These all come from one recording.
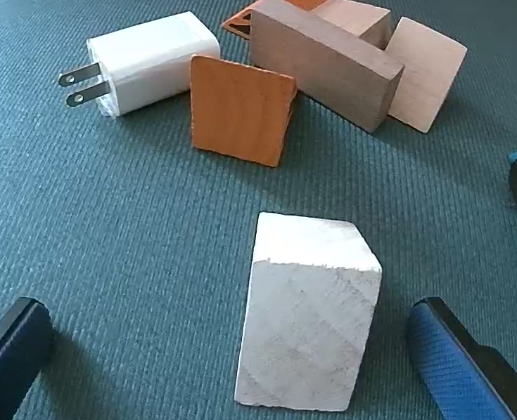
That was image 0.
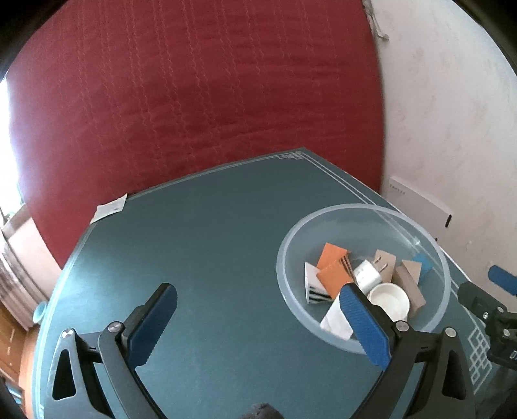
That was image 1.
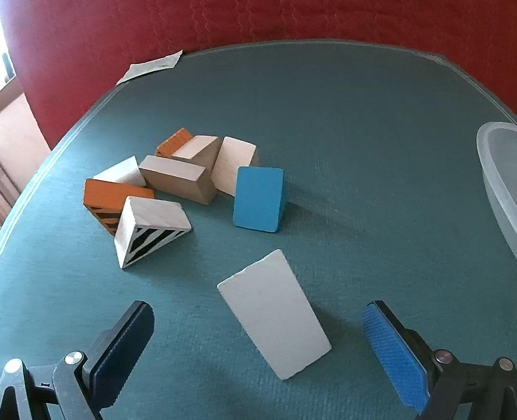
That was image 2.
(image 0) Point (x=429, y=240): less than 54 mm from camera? no
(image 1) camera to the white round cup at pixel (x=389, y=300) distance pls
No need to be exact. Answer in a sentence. The distance from the camera to the white round cup at pixel (x=389, y=300) is 169 mm.
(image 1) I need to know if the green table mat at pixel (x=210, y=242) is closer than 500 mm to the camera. yes
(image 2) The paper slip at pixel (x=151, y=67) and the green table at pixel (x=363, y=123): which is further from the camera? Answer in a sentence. Between the paper slip at pixel (x=151, y=67) and the green table at pixel (x=363, y=123), the more distant from the lens is the paper slip.
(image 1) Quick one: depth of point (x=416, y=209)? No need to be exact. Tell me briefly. Point (x=416, y=209) has a depth from the camera of 729 mm.
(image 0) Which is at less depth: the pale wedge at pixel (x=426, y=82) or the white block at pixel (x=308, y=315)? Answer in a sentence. Looking at the pale wedge at pixel (x=426, y=82) and the white block at pixel (x=308, y=315), what sits nearer the lens is the white block.
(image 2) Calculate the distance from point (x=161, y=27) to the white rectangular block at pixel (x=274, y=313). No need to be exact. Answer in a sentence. The segment joining point (x=161, y=27) and the white rectangular block at pixel (x=274, y=313) has a length of 624 mm.
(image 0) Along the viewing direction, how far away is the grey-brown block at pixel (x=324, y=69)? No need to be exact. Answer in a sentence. Looking through the camera, the grey-brown block at pixel (x=324, y=69) is about 148 mm away.
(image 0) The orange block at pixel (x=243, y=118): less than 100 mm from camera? no
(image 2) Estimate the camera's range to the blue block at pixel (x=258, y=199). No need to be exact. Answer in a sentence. The estimated depth of the blue block at pixel (x=258, y=199) from the camera is 151 mm.
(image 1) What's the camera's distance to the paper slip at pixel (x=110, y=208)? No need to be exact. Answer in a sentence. The z-distance from the camera to the paper slip at pixel (x=110, y=208) is 517 mm.
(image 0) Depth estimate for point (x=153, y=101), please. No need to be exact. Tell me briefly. Measured from the camera, point (x=153, y=101) is 152 mm away.
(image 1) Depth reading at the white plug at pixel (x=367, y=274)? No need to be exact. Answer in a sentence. Measured from the camera, the white plug at pixel (x=367, y=274) is 188 mm away.
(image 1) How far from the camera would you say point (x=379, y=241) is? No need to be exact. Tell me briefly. The image puts point (x=379, y=241) at a depth of 263 mm.
